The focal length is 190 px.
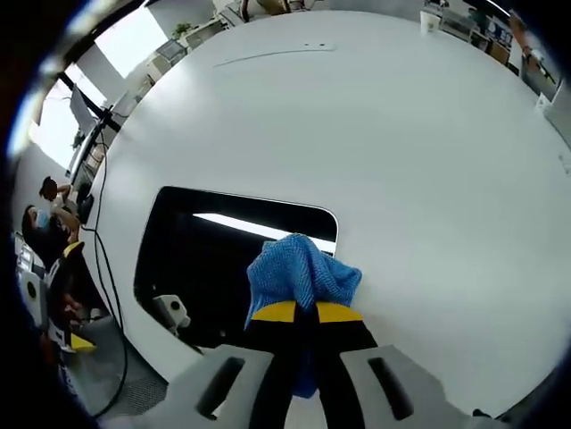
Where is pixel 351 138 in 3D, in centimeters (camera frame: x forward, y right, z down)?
(16.9, 5.4, -7.7)

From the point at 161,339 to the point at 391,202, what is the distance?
0.280 metres

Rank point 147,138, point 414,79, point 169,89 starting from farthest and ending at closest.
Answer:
point 169,89 → point 147,138 → point 414,79

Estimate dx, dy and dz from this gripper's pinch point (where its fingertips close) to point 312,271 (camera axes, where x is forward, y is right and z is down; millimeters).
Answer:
(-19, -2, -23)

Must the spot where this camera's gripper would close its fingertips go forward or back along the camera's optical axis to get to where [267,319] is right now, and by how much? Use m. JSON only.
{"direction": "back", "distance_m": 0.047}

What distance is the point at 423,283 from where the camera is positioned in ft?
0.381

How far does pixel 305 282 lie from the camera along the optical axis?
0.104 metres

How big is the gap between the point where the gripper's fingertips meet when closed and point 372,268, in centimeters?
4.9

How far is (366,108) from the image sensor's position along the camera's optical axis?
0.590ft

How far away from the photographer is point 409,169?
0.147 metres

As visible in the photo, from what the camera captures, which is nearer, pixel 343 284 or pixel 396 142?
pixel 343 284

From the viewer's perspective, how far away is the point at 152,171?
225 millimetres

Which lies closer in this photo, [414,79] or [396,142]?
[396,142]

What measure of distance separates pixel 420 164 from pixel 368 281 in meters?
0.120

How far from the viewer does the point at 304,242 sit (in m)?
0.118

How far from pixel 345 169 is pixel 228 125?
0.161 meters

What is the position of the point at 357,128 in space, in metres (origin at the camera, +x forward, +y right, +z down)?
(0.172, 0.063, -0.092)

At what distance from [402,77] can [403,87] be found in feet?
0.113

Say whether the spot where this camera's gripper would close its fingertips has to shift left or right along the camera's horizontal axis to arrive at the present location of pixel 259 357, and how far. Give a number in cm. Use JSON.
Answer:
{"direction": "left", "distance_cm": 2.5}

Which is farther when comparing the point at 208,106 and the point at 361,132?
the point at 208,106

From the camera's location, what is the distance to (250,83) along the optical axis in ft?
0.799

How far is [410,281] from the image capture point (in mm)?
119

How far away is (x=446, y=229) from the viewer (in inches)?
4.88

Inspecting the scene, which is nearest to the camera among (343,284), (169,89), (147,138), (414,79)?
(343,284)

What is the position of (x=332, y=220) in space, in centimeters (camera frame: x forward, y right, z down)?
(14.2, 2.8, 0.3)

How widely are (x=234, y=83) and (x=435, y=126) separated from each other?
1.048 feet

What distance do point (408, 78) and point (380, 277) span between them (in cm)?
29.1
